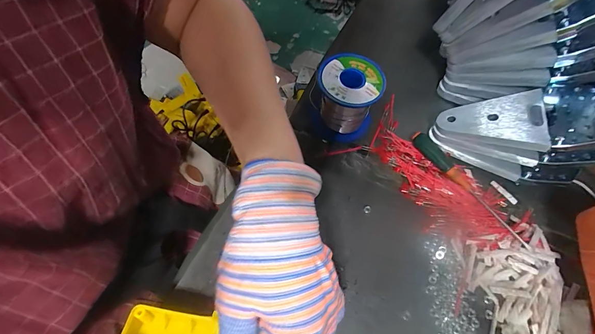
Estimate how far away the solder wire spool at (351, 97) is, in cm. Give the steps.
Endpoints: (347, 52), (347, 142)
Real span ≈ 9.5 cm
Apparent span = 142 − 52 = 90 px
Focal length ≈ 300 px
Depth = focal length × real span / apparent span = 300 × 9.5 / 90 = 31.7 cm
